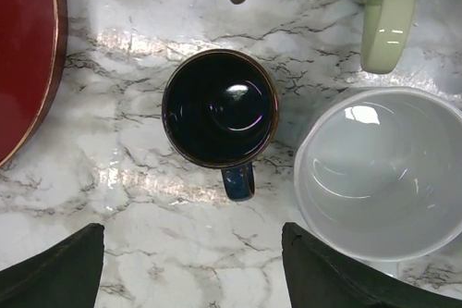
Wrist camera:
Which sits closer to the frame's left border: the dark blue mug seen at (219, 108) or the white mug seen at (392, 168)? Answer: the dark blue mug
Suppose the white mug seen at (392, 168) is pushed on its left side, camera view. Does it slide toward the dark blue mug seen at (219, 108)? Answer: no
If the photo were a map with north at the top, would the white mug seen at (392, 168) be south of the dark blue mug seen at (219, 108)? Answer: yes
